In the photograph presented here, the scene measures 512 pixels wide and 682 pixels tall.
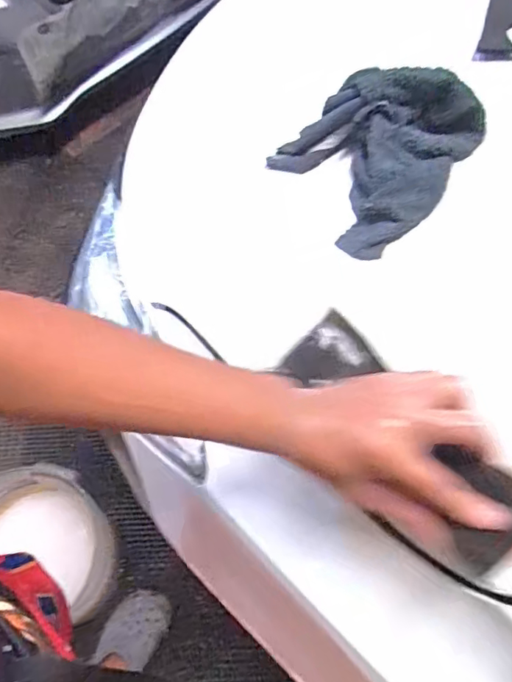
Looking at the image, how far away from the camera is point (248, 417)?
37.1 centimetres

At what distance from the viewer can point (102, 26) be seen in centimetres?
158.9

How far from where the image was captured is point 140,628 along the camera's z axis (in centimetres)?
113.3

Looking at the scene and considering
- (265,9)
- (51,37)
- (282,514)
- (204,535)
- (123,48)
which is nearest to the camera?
(282,514)

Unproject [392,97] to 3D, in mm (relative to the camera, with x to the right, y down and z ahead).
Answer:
(135, -242, 525)

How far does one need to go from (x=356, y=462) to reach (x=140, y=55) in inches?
75.06

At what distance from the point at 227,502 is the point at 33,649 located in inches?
8.07

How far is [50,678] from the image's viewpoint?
1.449ft

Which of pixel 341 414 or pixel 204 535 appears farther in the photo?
pixel 204 535

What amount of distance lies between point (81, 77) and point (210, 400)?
65.23 inches

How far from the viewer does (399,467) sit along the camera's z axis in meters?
0.342

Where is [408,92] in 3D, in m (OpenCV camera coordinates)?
(0.150, -0.244, 0.519)

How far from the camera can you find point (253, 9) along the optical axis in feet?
3.281

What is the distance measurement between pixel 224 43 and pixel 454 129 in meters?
0.608

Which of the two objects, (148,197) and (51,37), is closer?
(148,197)

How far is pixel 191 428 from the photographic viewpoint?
364 mm

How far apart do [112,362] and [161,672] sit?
1.055 metres

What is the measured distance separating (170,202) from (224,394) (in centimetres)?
65.4

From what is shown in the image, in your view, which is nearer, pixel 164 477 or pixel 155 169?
pixel 164 477

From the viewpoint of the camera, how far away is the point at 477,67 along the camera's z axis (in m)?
0.612

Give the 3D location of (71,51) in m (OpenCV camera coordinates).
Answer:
(-0.549, -0.862, 1.599)

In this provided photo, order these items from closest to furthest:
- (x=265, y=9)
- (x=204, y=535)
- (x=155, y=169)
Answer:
1. (x=204, y=535)
2. (x=155, y=169)
3. (x=265, y=9)

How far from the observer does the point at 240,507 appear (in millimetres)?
517
